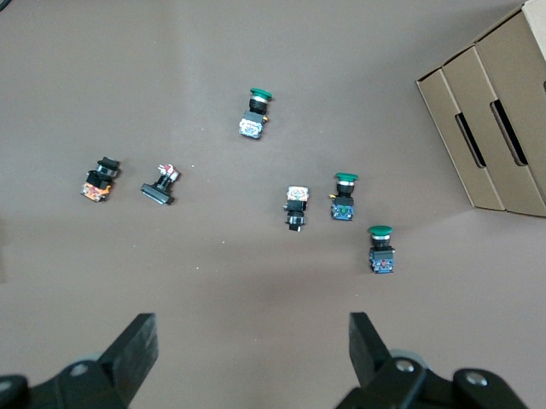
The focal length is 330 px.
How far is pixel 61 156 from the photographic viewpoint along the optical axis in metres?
0.585

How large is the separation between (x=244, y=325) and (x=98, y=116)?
17.93 inches

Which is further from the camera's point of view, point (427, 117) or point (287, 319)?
point (287, 319)

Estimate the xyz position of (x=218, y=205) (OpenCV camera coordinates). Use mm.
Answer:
(-99, 0, 582)

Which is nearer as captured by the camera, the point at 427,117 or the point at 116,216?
the point at 427,117

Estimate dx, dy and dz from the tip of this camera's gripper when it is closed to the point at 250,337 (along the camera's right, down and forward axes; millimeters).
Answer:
(-34, 182, 439)

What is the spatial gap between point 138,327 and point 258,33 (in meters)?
0.540

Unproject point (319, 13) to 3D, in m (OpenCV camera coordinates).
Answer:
(0.074, -0.322, 0.546)

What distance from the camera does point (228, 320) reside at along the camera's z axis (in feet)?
1.974

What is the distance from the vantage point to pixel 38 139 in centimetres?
58.3

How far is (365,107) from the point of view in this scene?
55.7 centimetres

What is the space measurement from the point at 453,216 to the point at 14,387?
0.610 meters

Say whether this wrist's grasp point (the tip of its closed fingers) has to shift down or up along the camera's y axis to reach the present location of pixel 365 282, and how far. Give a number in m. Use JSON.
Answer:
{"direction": "down", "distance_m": 0.076}

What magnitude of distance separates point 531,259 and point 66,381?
0.696m

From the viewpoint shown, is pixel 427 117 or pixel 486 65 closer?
pixel 486 65

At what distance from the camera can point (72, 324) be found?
2.014 ft

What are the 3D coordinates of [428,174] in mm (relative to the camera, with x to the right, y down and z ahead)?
(263, -54, 563)

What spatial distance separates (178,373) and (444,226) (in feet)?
1.816

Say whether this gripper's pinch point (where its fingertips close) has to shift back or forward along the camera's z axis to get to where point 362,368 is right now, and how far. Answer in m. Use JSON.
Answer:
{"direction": "back", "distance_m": 0.035}

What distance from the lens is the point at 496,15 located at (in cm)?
53.7

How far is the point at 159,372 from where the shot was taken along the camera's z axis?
0.617 metres

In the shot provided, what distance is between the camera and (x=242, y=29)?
0.553 metres

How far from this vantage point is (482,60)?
388 millimetres

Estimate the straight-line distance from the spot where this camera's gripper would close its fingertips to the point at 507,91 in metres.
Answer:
0.396

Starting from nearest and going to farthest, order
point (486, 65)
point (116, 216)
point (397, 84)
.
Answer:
point (486, 65) → point (397, 84) → point (116, 216)

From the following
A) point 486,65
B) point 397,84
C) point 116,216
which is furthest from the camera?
point 116,216

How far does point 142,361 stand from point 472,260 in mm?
596
